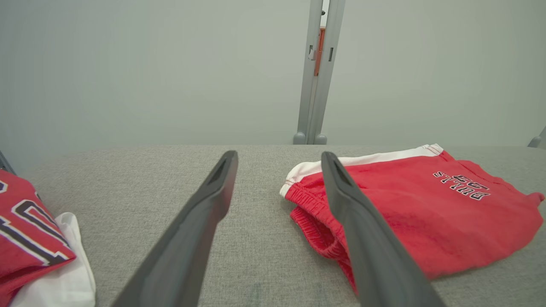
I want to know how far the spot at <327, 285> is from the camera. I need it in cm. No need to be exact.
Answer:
~16 centimeters
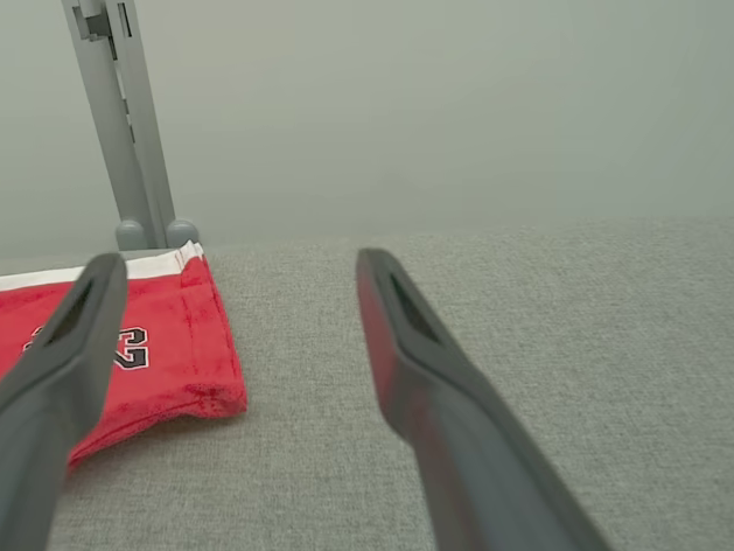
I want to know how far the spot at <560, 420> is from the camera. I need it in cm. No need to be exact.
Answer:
~26 centimeters
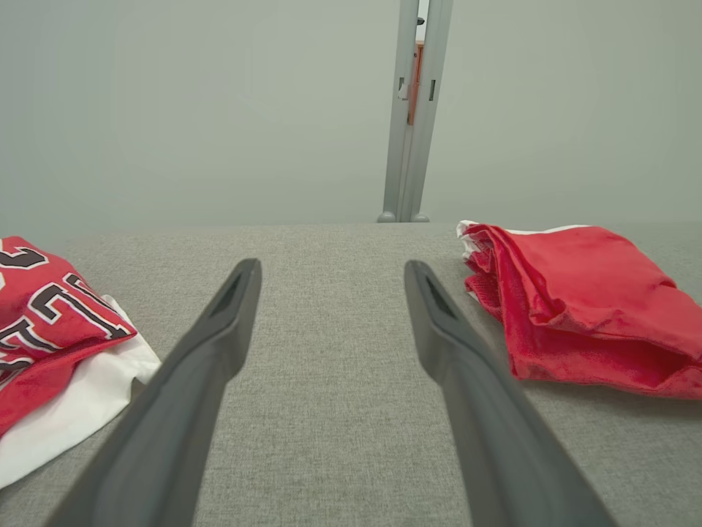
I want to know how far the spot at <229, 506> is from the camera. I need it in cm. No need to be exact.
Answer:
~17 centimeters
